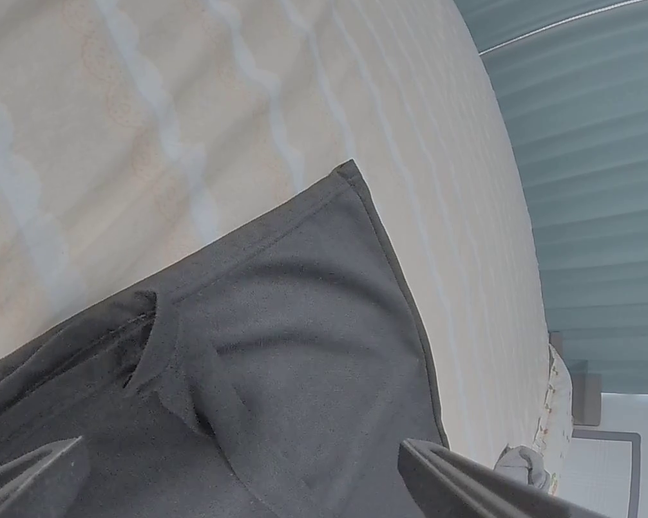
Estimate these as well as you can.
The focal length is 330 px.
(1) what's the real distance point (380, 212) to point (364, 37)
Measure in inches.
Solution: ~8.0 in.
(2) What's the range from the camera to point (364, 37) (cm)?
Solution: ~33.2 cm.
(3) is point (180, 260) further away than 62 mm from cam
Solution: Yes.
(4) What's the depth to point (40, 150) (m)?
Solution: ~0.100 m.
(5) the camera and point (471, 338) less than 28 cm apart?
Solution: No.
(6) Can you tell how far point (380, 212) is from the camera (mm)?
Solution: ~288 mm.
